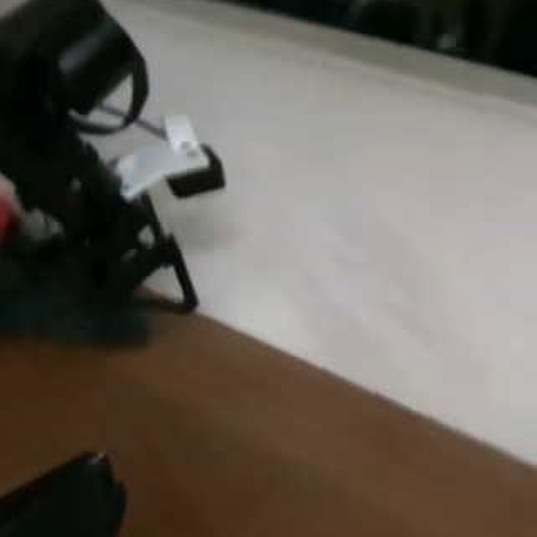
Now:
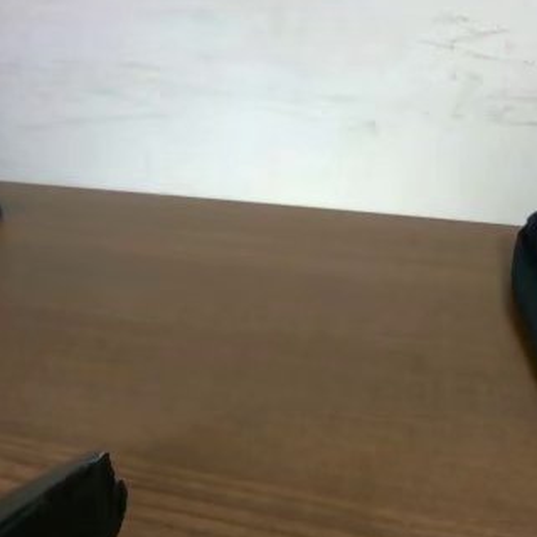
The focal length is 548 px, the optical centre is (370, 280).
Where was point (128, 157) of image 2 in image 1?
[261, 312]
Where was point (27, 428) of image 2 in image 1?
out of view
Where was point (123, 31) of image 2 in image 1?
[286, 222]
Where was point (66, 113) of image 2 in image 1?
[221, 263]
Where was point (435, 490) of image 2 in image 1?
out of view
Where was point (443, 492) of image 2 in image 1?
out of view
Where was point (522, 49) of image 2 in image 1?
out of view
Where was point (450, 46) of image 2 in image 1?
out of view
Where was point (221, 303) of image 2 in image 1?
[293, 531]
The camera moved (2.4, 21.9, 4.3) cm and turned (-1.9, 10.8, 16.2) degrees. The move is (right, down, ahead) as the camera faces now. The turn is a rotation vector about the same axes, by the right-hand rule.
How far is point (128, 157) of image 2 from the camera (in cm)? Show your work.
Same point in image 1: (261, 312)
Lens distortion: small
Corrected for the turn = (261, 312) rotated by (1.9, -10.8, -16.2) degrees = (162, 341)
Parallax in y = 341 - 157 = 184 px
Pixels from centre = 341 - 280 = 61 px
Depth = (focal length * move down - pixels from centre * move ahead) / parallax = (548 * 21.9 - 61 * 4.3) / 184 = (12001.2 - 262.3) / 184 = 11738.9 / 184 = 63.8 cm
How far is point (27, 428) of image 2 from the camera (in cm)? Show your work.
Same point in image 1: out of view, so can't triangulate
Estimated depth: about 32.4 cm
